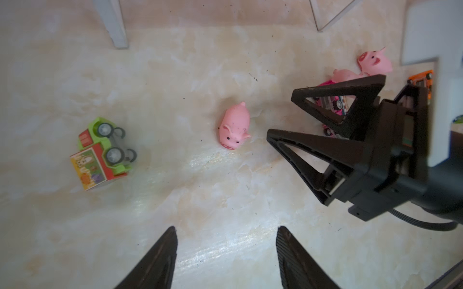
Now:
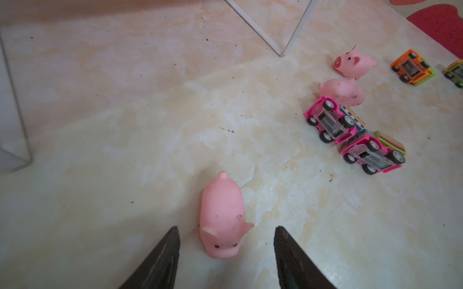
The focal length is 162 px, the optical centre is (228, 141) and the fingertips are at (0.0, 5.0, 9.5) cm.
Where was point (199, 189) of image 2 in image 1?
[224, 108]
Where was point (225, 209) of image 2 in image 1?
[239, 122]
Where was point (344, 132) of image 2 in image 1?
[332, 112]
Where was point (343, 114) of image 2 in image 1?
[338, 98]
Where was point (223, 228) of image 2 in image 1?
[235, 130]
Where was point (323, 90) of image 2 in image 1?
[335, 75]
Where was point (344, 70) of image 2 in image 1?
[363, 66]
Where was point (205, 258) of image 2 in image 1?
[217, 145]
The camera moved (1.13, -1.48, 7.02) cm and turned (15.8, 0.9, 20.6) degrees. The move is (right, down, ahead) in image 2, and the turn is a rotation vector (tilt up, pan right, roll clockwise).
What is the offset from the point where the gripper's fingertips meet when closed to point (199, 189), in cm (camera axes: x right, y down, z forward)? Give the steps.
Same point in image 1: (224, 108)
Lens distortion: small, but non-square pixels can throw off triangulation
Estimated depth ≈ 12.9 cm
Right of the camera ≈ -2.3 cm
Down from the camera ≈ 3.6 cm
From the fingertips = (right, down, depth) − fingertips = (-2.3, 3.6, 12.9) − (0.0, 5.0, 9.5) = (-2.3, -1.4, 3.4) cm
Between the fingers? no
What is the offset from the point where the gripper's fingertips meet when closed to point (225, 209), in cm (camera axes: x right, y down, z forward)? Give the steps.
Same point in image 1: (239, 122)
Lens distortion: small, but non-square pixels can throw off triangulation
Estimated depth ≈ 10.1 cm
Right of the camera ≈ -0.2 cm
Down from the camera ≈ 4.0 cm
From the fingertips = (right, down, depth) − fingertips = (-0.2, 4.0, 10.1) − (0.0, 5.0, 9.5) = (-0.2, -1.0, 0.6) cm
Between the fingers? maybe
